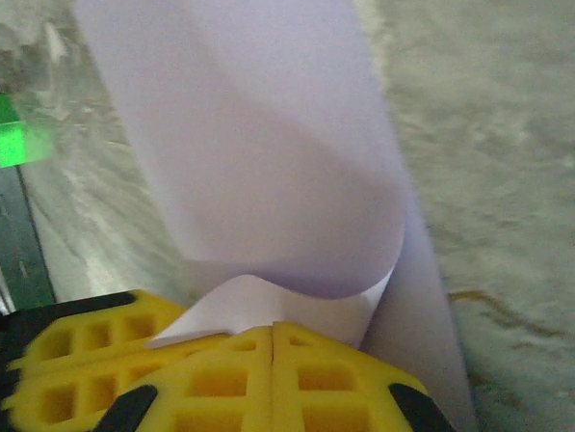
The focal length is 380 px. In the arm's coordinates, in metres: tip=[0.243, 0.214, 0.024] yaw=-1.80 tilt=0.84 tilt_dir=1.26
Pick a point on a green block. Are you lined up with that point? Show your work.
Green block: at (0, 125)
Where the gripper would land if lowered vertically: (303, 322)
Gap right in the picture ≈ -0.287 m
Gap up in the picture ≈ 0.020 m
Picture right, in the arm's axes = (cos(yaw), sin(yaw)) = (cos(-1.80), sin(-1.80)) = (-0.227, -0.974)
Picture up, in the arm's axes = (-sin(yaw), cos(yaw)) = (0.974, -0.227)
Move = gap right × picture right + gap up × picture up = -0.287 × (-0.227, -0.974) + 0.020 × (0.974, -0.227) = (0.085, 0.275) m
Target = tip + move = (0.243, 0.214) + (0.085, 0.275) = (0.328, 0.489) m
Length of the move = √(0.085² + 0.275²) = 0.288 m
Lined up (within 0.02 m)? 0.288 ≥ 0.02, so no
